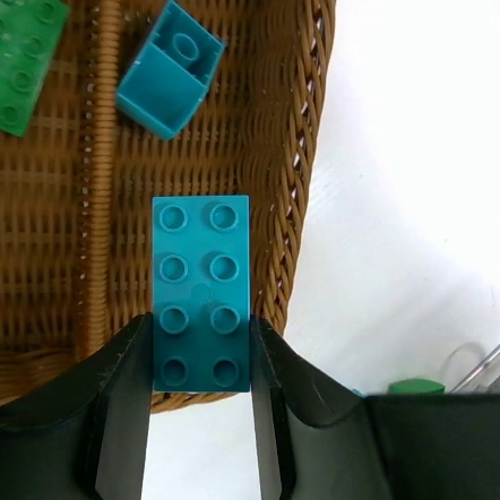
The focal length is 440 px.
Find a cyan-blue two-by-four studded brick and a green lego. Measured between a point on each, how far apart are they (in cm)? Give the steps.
Cyan-blue two-by-four studded brick: pixel (201, 274), depth ≈ 14.1 cm
Green lego: pixel (16, 34), depth ≈ 19.3 cm
Offset across the image ≈ 13.5 cm
Depth offset = 19.3 - 14.1 = 5.2 cm
Distance = sqrt(offset across the image^2 + depth offset^2) = sqrt(13.5^2 + 5.2^2) = 14.5 cm
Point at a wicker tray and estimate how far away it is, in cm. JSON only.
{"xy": [3, 246], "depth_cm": 22.7}
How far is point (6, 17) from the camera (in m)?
0.190
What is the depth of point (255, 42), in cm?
24.7
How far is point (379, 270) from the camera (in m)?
0.354
